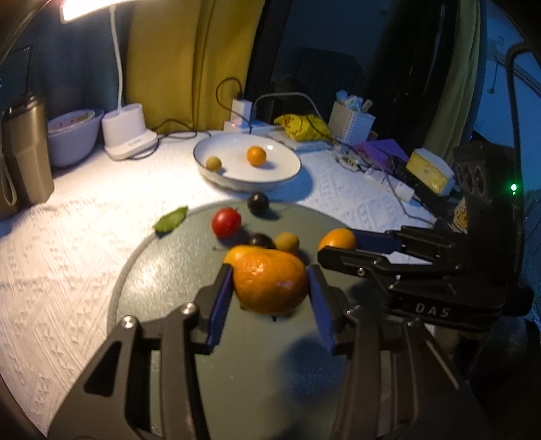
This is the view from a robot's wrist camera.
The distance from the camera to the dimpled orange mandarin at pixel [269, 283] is 10.0 cm.
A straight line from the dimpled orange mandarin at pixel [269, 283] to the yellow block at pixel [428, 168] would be 49.4 cm long.
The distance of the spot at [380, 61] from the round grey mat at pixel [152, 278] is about 112.5 cm.
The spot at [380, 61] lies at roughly 65.2 cm from the camera.
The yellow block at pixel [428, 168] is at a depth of 37.6 cm.
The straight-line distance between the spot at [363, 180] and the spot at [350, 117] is 19.7 cm.
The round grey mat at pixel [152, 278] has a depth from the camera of 16.3 cm.
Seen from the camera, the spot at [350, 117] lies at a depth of 47.2 cm.
